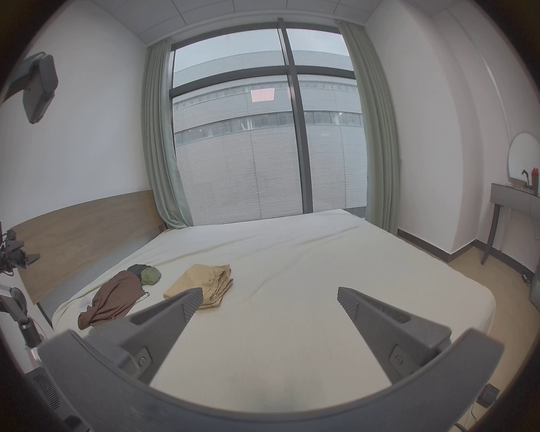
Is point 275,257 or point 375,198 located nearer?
point 275,257

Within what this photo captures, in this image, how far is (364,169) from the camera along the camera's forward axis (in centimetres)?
142.9

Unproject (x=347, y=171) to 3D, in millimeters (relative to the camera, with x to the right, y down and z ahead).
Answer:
(860, -494, 1442)

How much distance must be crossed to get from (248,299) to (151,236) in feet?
4.31

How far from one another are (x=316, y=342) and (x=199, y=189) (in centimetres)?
163.9

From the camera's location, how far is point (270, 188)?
1.57 m

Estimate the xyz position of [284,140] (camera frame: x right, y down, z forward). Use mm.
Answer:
(165, -809, 1448)

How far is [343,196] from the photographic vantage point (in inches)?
58.98

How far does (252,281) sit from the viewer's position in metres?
0.57

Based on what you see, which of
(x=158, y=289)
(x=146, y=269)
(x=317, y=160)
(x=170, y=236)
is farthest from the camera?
(x=317, y=160)

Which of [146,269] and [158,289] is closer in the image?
[158,289]

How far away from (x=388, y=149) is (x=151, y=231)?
8.518ft

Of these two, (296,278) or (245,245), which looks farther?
(245,245)

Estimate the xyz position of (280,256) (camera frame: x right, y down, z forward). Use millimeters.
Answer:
(56, 206, 732)

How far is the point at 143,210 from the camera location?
45.06 inches

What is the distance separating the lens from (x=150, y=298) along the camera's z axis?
463 millimetres

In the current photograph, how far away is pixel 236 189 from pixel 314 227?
0.93 metres

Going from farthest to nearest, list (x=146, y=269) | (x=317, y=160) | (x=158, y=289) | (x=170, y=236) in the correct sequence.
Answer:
(x=317, y=160), (x=170, y=236), (x=146, y=269), (x=158, y=289)

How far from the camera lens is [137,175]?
3.686 feet

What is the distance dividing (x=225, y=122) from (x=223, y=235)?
118.0cm

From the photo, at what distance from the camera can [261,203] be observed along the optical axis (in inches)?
63.10

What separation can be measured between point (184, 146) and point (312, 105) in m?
1.46

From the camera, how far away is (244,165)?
58.71 inches
